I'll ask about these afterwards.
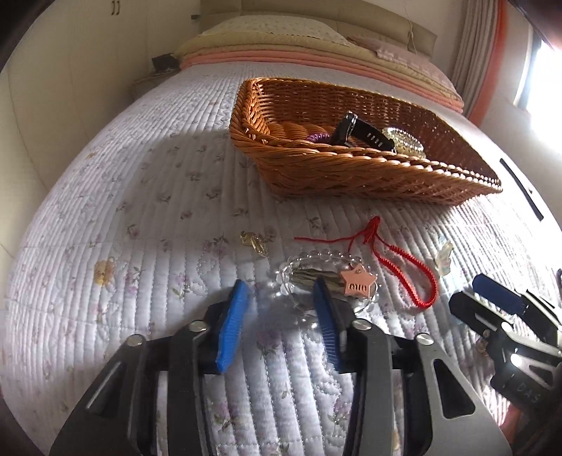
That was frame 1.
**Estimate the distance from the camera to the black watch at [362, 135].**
18.1cm

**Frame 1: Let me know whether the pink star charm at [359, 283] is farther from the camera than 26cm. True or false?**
false

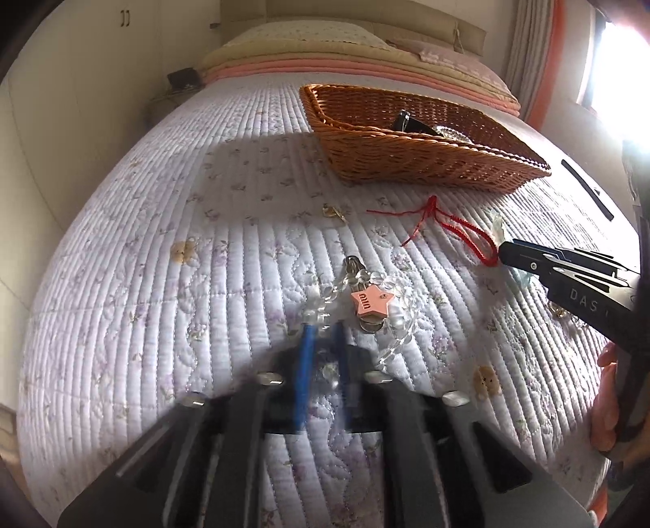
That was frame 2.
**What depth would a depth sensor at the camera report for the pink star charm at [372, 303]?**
12.7cm

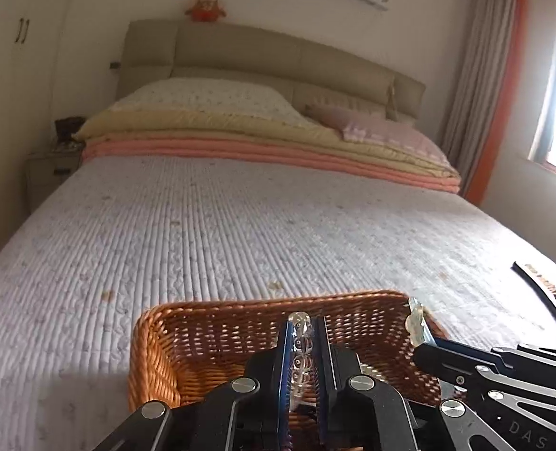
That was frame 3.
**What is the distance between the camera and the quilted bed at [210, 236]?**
48.2cm

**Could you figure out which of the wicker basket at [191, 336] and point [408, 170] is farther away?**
point [408, 170]

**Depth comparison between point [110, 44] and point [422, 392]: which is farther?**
point [110, 44]

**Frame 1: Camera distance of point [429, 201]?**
18.9cm

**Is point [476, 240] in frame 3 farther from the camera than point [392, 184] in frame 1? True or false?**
true

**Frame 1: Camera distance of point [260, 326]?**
11.0cm

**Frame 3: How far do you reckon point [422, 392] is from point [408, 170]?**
119.1cm

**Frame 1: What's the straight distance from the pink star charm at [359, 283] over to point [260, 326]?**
6.4cm

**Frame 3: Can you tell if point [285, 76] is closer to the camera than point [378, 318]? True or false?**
false

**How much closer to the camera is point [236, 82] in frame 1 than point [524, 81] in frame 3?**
90.2cm

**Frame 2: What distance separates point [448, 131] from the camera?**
25.2cm

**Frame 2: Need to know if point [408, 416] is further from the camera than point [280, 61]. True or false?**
false

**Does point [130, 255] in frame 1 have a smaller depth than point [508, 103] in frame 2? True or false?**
true

